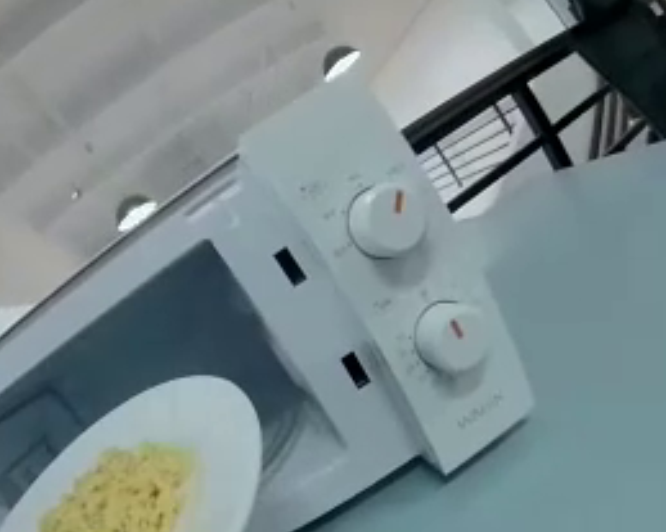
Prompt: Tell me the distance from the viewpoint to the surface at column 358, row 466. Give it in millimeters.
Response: Somewhere near 259 mm.

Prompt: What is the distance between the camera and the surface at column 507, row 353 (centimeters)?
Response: Somewhere near 25.1 cm.

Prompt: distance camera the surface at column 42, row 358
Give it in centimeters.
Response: 19.8 cm, roughly.

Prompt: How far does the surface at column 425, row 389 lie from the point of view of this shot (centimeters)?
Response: Around 23.8 cm.

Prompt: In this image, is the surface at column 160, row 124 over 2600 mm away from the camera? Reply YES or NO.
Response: YES.

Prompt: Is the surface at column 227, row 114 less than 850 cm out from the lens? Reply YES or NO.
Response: YES.

